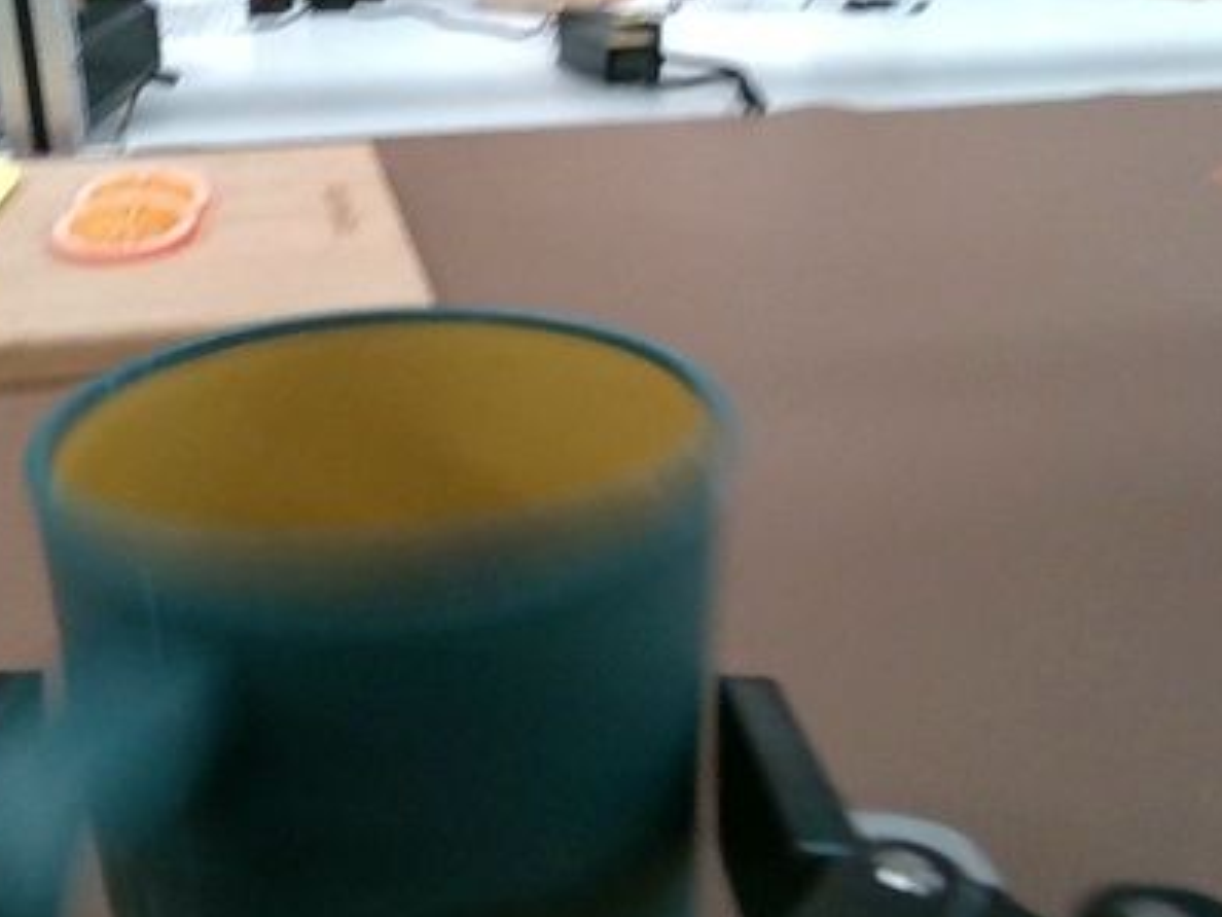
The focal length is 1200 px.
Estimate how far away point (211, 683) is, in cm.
10.9
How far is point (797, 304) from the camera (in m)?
0.44
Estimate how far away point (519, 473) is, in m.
0.17
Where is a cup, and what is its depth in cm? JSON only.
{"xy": [368, 730], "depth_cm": 10.9}
